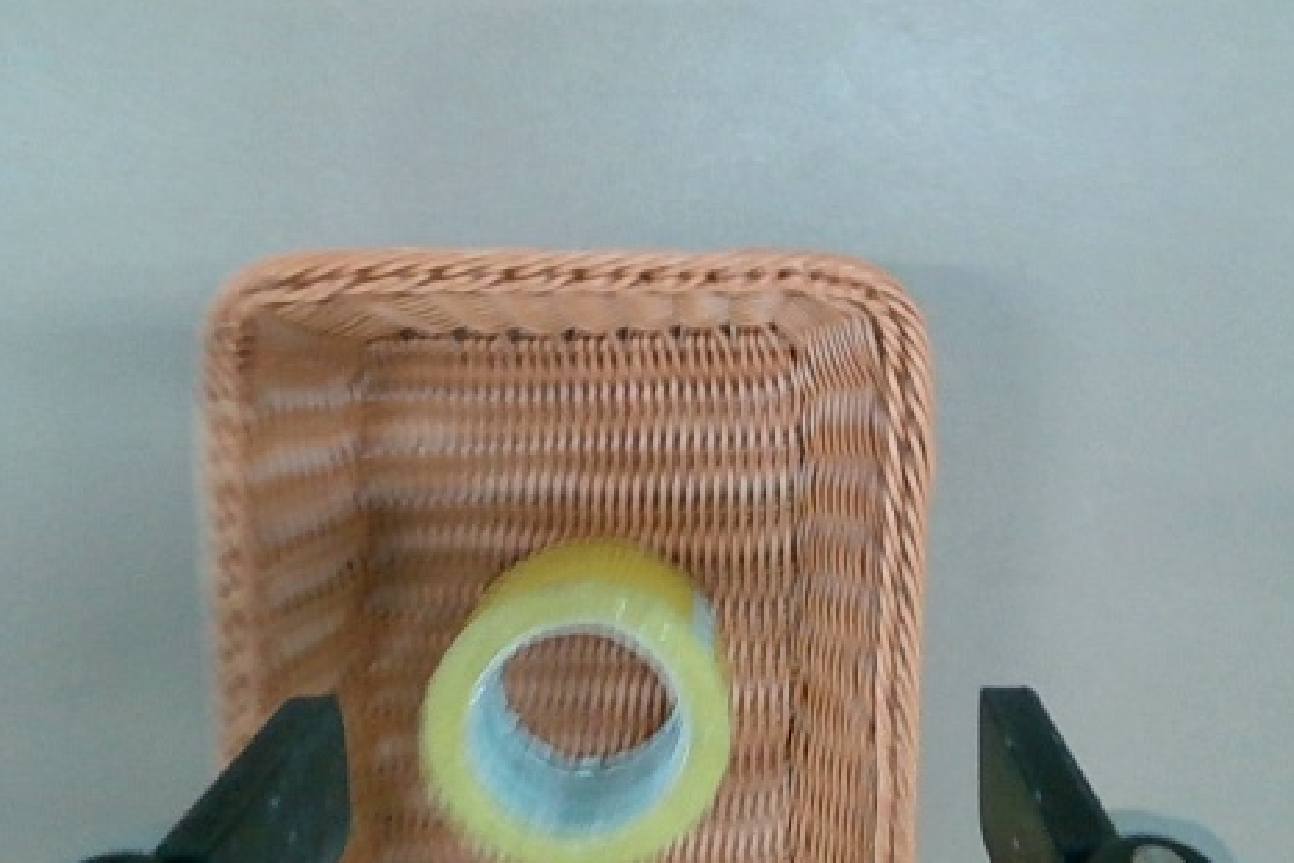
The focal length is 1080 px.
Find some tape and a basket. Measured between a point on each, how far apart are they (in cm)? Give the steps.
Tape: pixel (534, 806), depth ≈ 39.7 cm
Basket: pixel (429, 417), depth ≈ 41.6 cm
Gap in the image plane ≈ 14.9 cm
Depth gap = 41.6 − 39.7 = 1.9 cm
Distance = √(gap in the image plane² + depth gap²) = √(14.9² + 1.9²) = 15.0 cm
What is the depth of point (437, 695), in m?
0.38
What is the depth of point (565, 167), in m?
0.41
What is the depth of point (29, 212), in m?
0.41
